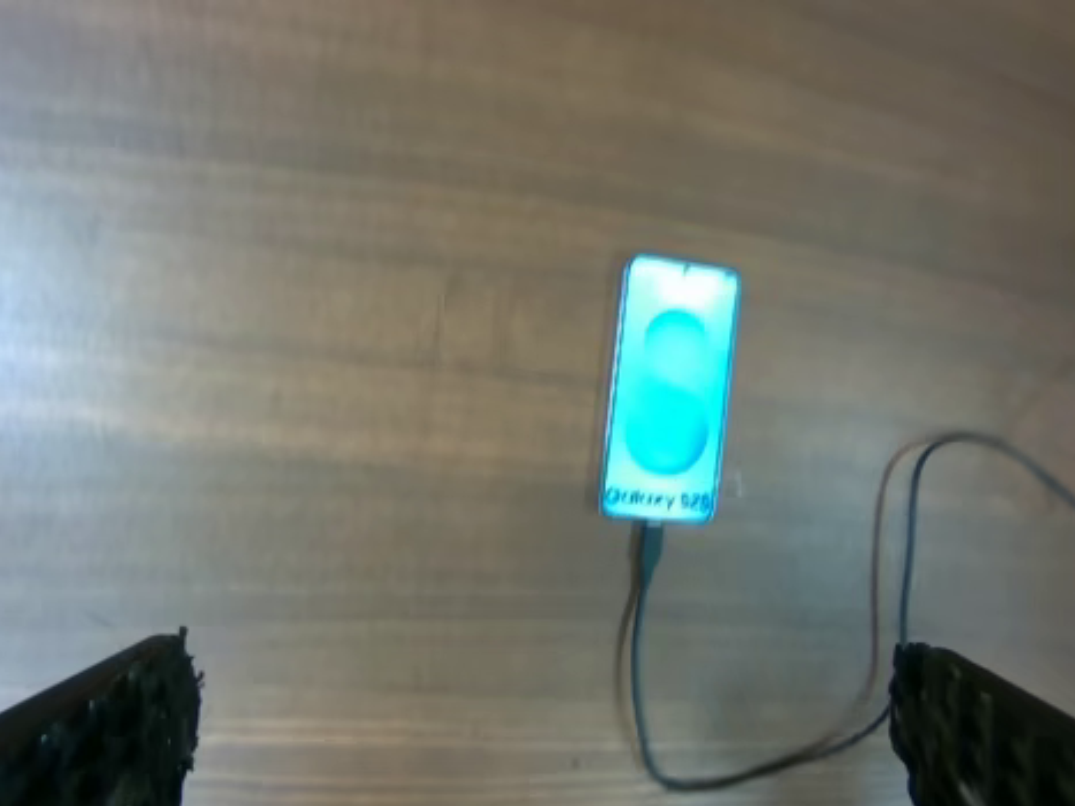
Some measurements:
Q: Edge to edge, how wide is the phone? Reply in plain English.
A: Around 0.070 m, I'd say.
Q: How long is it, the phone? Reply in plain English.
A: I'd guess 0.147 m.
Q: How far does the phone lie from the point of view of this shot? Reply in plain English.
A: About 0.420 m.
